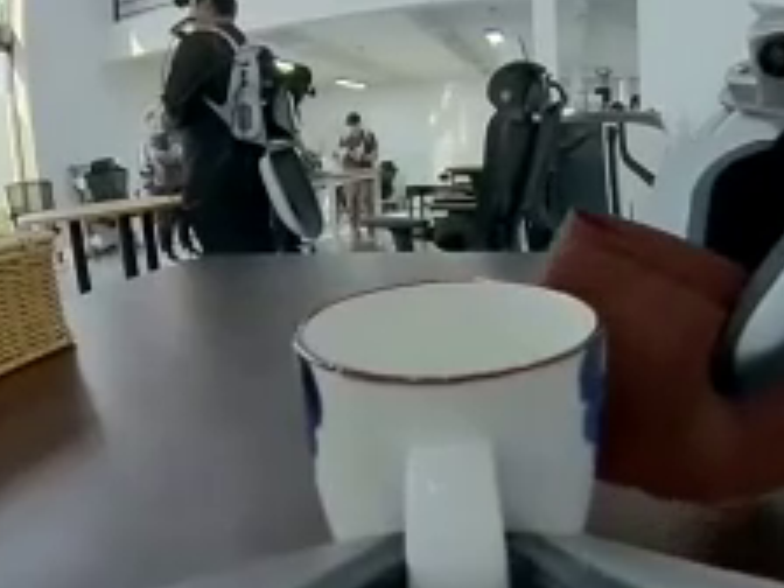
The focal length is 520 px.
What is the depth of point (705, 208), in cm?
17.8
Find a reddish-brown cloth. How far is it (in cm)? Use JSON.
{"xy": [677, 439], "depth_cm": 14.1}
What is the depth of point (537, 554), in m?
0.09
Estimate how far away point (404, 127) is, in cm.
557.2
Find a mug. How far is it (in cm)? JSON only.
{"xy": [453, 397], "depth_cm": 10.8}
